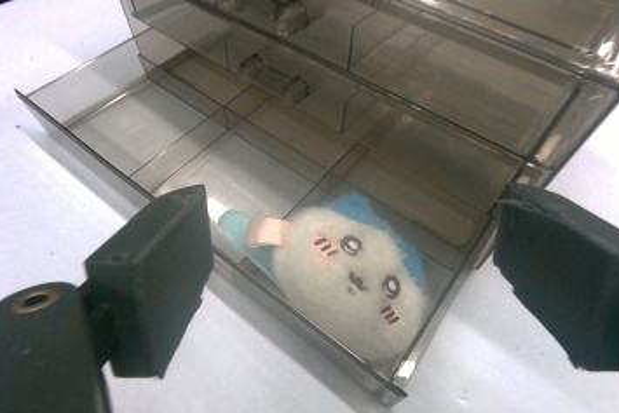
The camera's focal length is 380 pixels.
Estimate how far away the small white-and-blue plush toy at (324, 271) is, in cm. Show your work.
True size ≈ 4.7 cm
Endpoints: (291, 304), (380, 220)
Apparent size = sqrt((380 - 291)^2 + (304 - 220)^2) = 122 px
Depth = focal length * true size / apparent size = 380 * 4.7 / 122 = 14.6 cm
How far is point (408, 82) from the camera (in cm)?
13.2
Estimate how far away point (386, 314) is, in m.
0.13
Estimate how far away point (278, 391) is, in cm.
14.4
